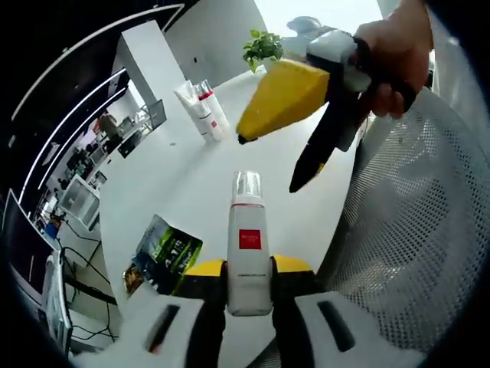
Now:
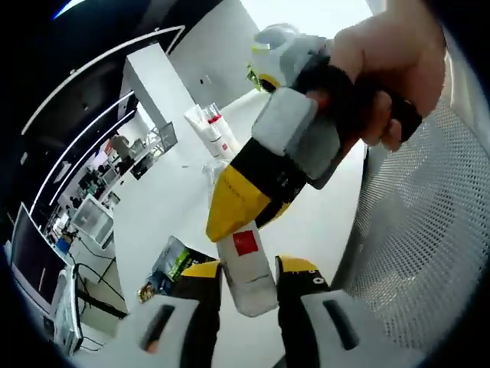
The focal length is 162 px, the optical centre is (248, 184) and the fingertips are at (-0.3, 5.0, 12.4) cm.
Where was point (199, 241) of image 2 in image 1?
[182, 221]
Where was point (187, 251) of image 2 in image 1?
[171, 230]
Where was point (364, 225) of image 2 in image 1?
[353, 213]
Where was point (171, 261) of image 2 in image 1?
[154, 241]
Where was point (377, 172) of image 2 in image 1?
[368, 164]
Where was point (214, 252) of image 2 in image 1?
[197, 232]
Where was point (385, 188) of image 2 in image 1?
[376, 179]
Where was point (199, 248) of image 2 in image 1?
[182, 227]
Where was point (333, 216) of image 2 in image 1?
[322, 205]
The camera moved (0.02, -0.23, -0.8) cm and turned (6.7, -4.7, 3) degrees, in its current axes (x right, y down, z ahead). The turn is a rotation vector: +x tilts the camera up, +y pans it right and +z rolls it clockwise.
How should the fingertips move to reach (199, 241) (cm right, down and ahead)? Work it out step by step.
In image 1: (182, 221)
Lens distortion: small
With the camera's turn undone = (182, 221) rotated by (-6.7, 4.7, -3) degrees = (198, 243)
Parallax in y = 243 - 241 = 2 px, too small to triangulate
Depth: about 27.7 cm
Right of the camera: about -9.0 cm
Down from the camera: about 10.6 cm
Offset = (right, down, depth) - fingertips = (-9.0, 10.6, 27.7) - (-0.3, 5.0, 12.4) = (-8.7, 5.6, 15.3) cm
Between the fingers? no
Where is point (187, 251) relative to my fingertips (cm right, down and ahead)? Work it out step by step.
In image 1: (171, 230)
Lens distortion: too large to triangulate
Depth: about 26.8 cm
Right of the camera: about -11.3 cm
Down from the camera: about 12.4 cm
Offset = (right, down, depth) - fingertips = (-11.3, 12.4, 26.8) - (-0.3, 5.0, 12.4) = (-11.0, 7.4, 14.4) cm
Between the fingers? no
